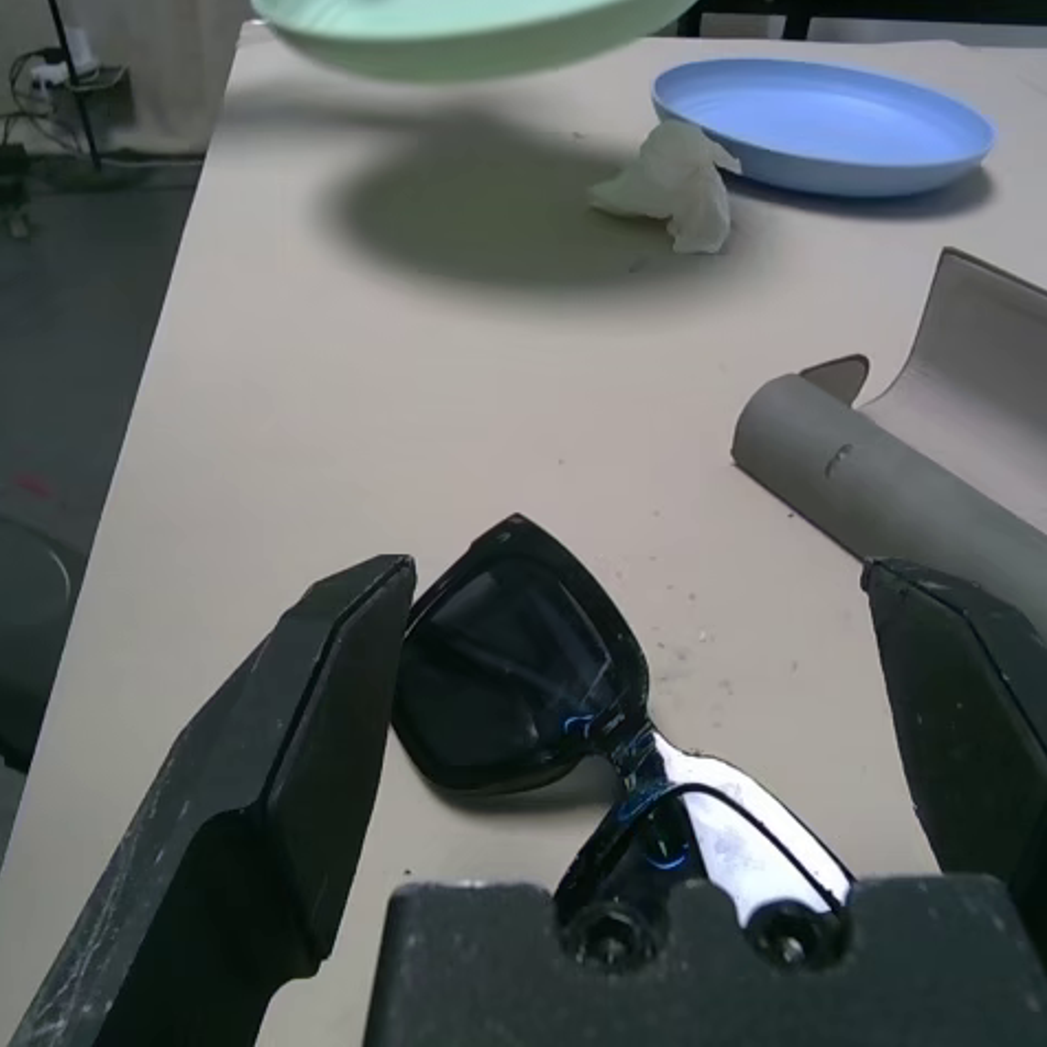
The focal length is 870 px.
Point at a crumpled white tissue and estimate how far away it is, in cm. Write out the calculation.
Position in the image: (665, 174)
Opposite edges: (656, 218), (701, 133)
Apparent span = sqrt((701 - 656)^2 + (218 - 133)^2) = 96 px
Actual span ≈ 4.0 cm
Distance = focal length * actual span / apparent span = 870 * 4.0 / 96 = 36.2 cm
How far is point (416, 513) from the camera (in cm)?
23.3
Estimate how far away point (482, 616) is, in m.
0.185
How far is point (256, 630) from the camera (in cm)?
19.7
